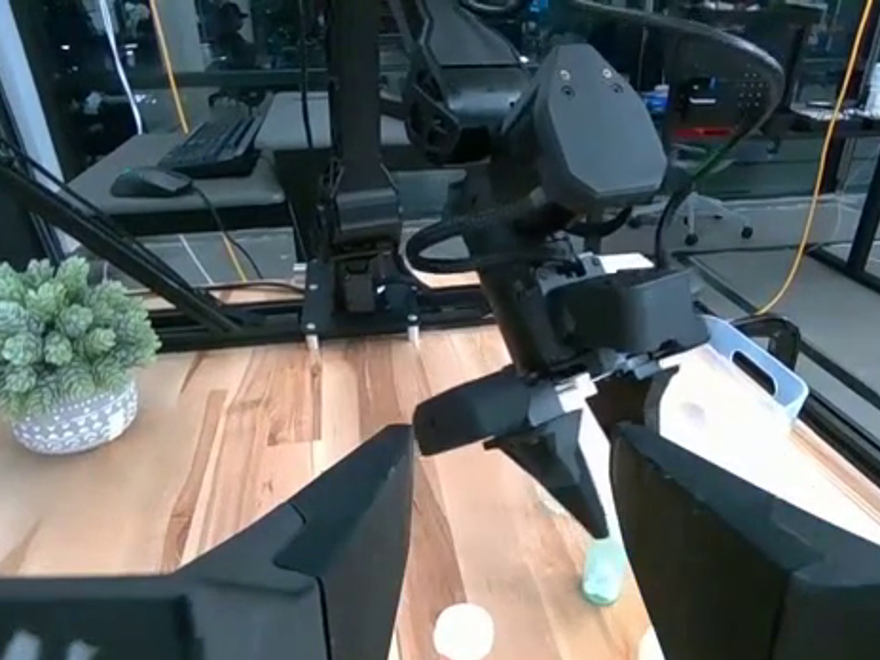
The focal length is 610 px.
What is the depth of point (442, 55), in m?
0.33
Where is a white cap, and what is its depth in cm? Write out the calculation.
Pixel: (463, 632)
Endpoints: (433, 633), (494, 633)
Size in the image = 494 − 433 = 61 px
True size ≈ 2.7 cm
Distance from the camera = focal length × true size ÷ size in the image = 610 × 2.7 ÷ 61 = 27.0 cm
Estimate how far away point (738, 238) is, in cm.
350.6
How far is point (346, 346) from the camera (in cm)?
63.5
